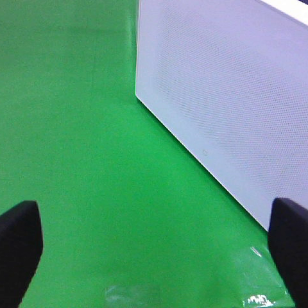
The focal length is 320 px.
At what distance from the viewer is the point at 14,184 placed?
40.8cm

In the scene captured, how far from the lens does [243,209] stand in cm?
40.6

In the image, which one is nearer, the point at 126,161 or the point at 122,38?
the point at 126,161

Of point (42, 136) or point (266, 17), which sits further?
point (42, 136)

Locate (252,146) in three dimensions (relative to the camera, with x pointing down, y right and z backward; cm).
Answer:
(-0.9, 10.8, -34.7)

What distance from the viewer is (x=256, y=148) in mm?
344

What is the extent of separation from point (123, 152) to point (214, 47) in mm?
196

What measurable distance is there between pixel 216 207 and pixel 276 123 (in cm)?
14.3

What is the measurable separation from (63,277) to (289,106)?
28.3 centimetres

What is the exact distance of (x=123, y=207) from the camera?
397 millimetres

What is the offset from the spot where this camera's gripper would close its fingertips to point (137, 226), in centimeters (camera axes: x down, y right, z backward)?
(6.0, -2.0, -25.9)

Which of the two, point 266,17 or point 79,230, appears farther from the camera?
point 79,230

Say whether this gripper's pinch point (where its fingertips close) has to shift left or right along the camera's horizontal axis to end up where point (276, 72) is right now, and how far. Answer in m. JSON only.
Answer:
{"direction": "right", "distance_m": 0.110}

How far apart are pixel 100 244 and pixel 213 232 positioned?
0.133m

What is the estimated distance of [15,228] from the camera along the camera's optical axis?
100 mm

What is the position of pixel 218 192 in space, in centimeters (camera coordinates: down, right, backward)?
(5.1, 8.5, -41.8)

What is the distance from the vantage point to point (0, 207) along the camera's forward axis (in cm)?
38.6

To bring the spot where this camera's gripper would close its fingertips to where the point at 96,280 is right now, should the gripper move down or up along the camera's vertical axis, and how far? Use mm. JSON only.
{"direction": "down", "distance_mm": 105}

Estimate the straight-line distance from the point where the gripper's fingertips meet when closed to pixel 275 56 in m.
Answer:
0.221

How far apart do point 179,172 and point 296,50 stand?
223 millimetres

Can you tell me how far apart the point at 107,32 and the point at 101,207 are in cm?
41.7

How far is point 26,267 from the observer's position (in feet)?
0.358

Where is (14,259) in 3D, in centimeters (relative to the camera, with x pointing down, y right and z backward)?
(3.3, -4.3, -10.1)

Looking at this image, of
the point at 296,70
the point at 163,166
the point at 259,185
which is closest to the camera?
the point at 296,70

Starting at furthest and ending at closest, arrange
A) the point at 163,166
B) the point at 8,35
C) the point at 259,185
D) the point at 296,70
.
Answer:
1. the point at 8,35
2. the point at 163,166
3. the point at 259,185
4. the point at 296,70

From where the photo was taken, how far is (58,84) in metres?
0.542

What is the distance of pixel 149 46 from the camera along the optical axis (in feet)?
1.407
